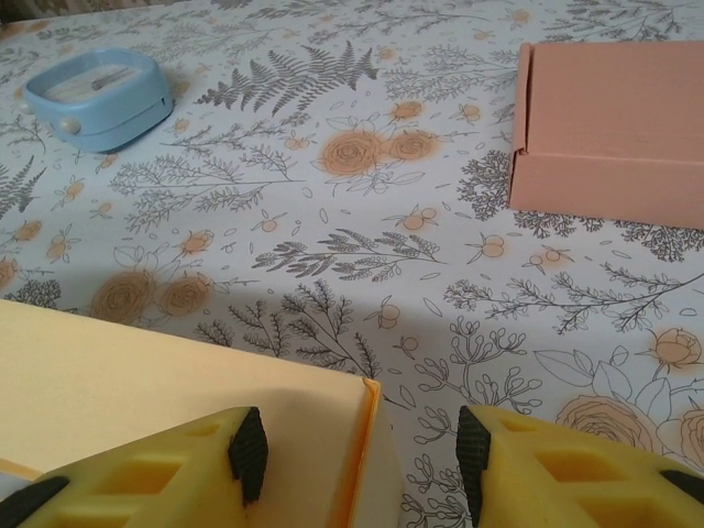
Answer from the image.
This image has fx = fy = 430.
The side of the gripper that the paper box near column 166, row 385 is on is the left.
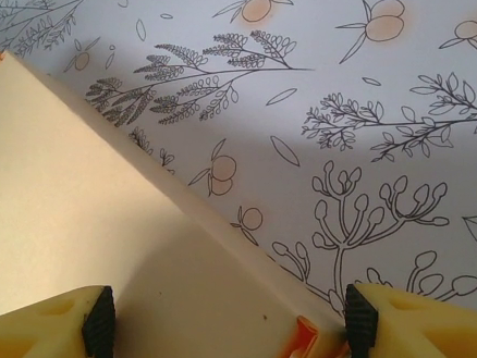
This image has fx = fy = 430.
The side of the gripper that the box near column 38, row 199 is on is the left.
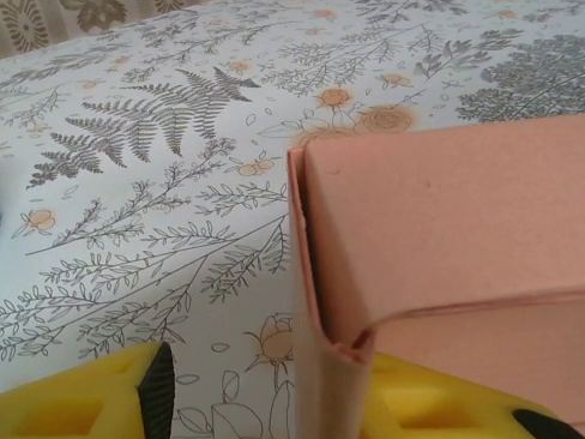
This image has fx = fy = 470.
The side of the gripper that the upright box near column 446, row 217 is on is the right.
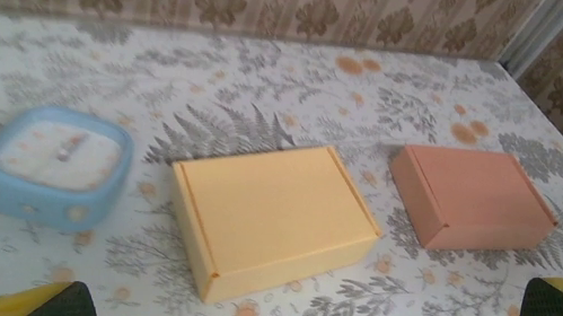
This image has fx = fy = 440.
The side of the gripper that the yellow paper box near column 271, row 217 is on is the left.
